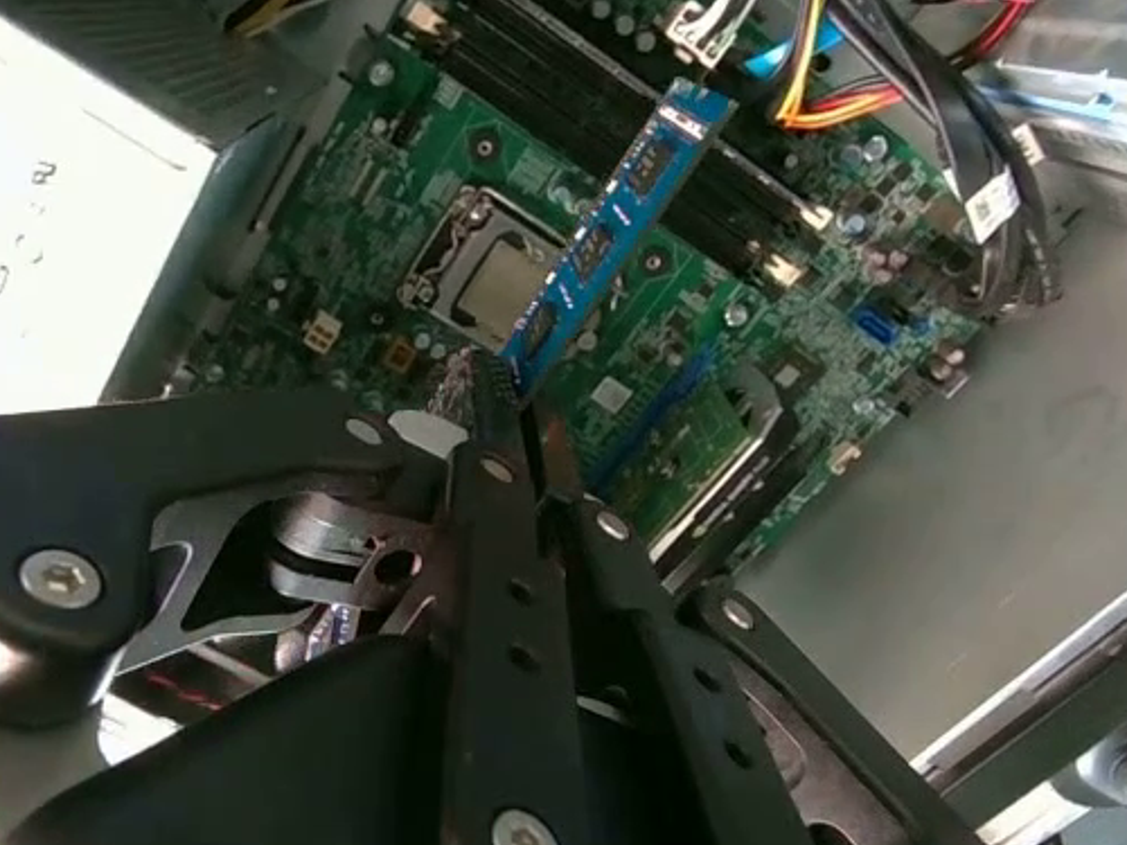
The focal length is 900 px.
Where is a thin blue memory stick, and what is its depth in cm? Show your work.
Position in the image: (688, 120)
Edge pixels: (516, 375), (706, 90)
Apparent size = √((706 − 516)² + (375 − 90)²) = 343 px
Physical size ≈ 5.6 cm
Depth = focal length × physical size ÷ apparent size = 900 × 5.6 ÷ 343 = 14.7 cm
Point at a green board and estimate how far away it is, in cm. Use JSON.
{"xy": [316, 314], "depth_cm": 34.6}
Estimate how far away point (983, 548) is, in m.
0.291
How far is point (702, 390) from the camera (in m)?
0.329
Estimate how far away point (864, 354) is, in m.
0.343
